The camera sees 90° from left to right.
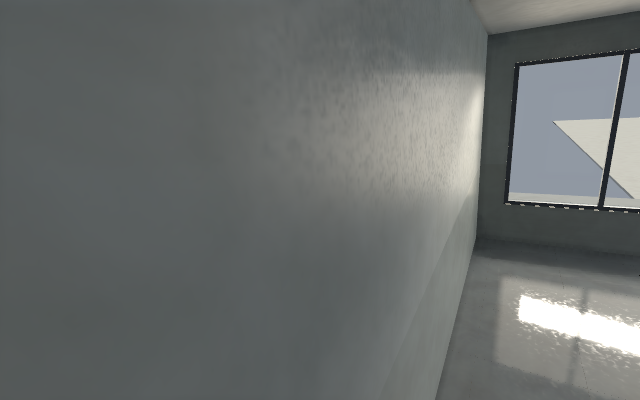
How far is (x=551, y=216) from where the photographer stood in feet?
15.32

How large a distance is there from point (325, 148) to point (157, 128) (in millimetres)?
414

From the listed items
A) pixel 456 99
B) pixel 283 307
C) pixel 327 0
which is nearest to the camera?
pixel 283 307

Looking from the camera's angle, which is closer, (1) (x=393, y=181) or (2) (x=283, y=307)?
(2) (x=283, y=307)

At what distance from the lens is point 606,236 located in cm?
441.8

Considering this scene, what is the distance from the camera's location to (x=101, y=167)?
1.103 ft

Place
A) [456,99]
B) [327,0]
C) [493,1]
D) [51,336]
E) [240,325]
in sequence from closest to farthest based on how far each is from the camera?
[51,336] < [240,325] < [327,0] < [456,99] < [493,1]

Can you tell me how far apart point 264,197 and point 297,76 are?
24.9 cm

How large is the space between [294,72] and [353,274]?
581mm

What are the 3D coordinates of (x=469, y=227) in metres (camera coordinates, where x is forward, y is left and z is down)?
(4.119, -1.907, 0.351)

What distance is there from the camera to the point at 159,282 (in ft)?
1.32

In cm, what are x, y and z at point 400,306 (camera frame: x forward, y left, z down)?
(142.8, -35.6, 47.1)

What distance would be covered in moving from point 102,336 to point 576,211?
5.64m

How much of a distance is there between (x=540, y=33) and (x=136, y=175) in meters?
5.28

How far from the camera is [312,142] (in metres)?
0.69

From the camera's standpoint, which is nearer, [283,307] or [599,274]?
[283,307]

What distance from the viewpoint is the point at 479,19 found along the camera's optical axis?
3.36 m

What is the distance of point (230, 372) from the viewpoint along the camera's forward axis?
0.53m

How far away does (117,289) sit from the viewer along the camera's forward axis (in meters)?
0.36

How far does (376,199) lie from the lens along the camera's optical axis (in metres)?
1.06

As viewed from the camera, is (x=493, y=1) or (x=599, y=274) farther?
(x=599, y=274)

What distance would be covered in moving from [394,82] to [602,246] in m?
5.06

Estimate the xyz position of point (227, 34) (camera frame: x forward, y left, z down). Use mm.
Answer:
(469, 134, -240)
